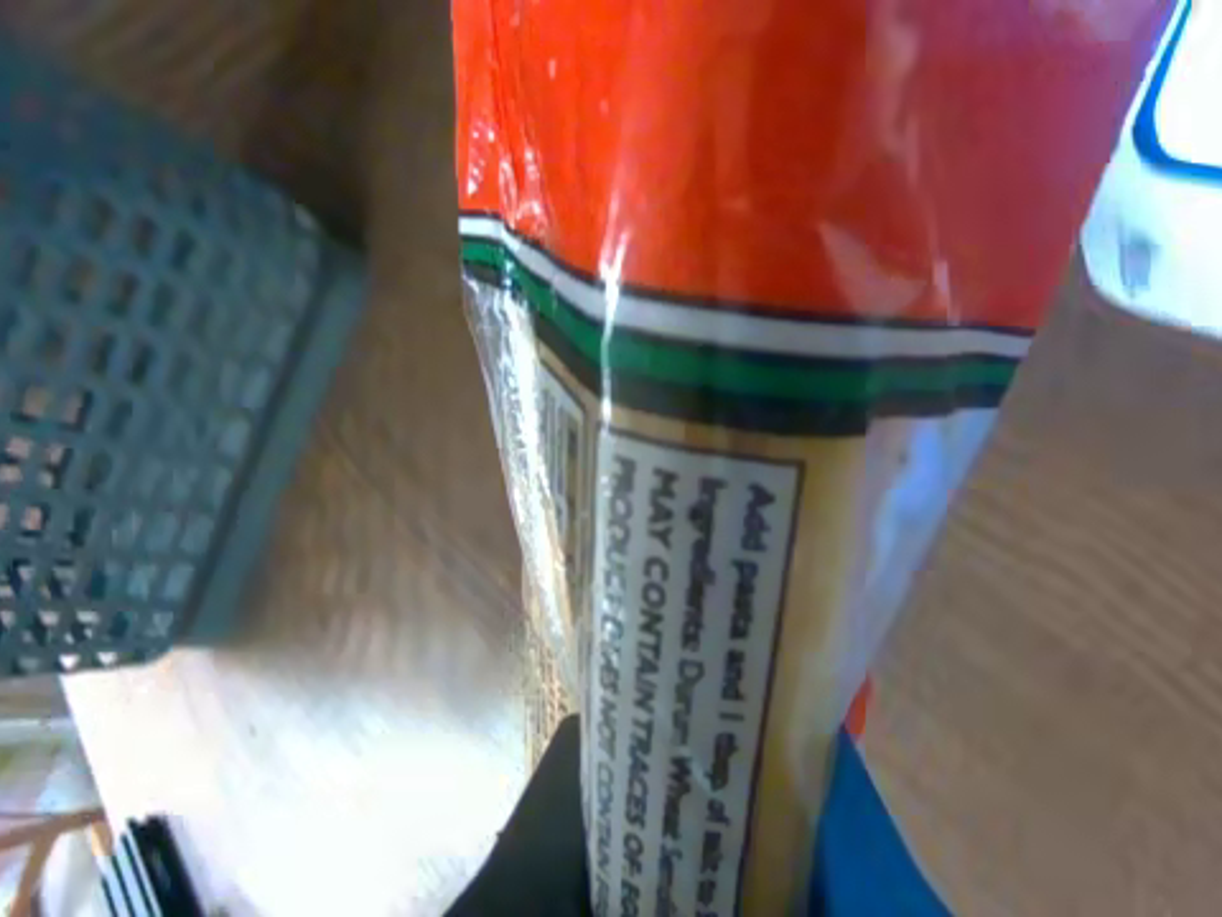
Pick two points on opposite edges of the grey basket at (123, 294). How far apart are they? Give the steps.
Physical size ≈ 35.9 cm
Opposite edges: (124, 108), (124, 663)
Apparent size = 663 - 108 = 555 px
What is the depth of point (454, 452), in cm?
49.9
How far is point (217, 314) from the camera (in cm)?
52.4
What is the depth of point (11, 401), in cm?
45.4
